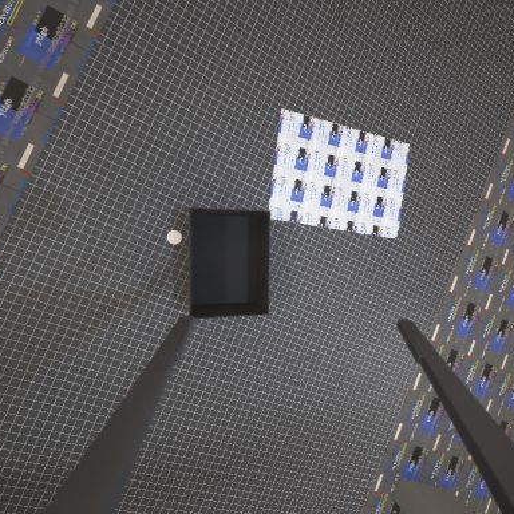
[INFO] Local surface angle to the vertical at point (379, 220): 90°
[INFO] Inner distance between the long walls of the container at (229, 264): 11.9 cm
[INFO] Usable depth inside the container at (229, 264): 9.6 cm
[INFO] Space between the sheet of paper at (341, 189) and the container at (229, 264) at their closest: 1.8 cm
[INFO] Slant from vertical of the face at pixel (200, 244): 90°
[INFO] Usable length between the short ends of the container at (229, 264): 16.2 cm
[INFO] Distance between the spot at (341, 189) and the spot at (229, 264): 27.5 cm
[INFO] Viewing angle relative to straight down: 12°
